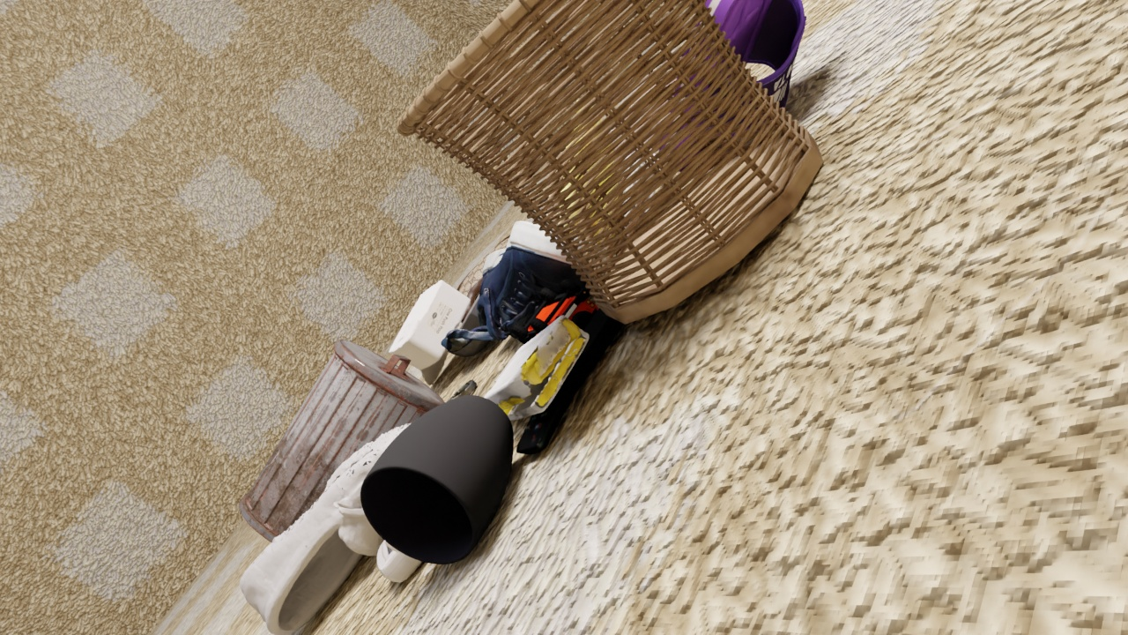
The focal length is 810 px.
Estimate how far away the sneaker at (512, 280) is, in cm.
82.0
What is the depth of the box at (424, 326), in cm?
115.0
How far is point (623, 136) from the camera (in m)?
0.92
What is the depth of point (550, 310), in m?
0.66
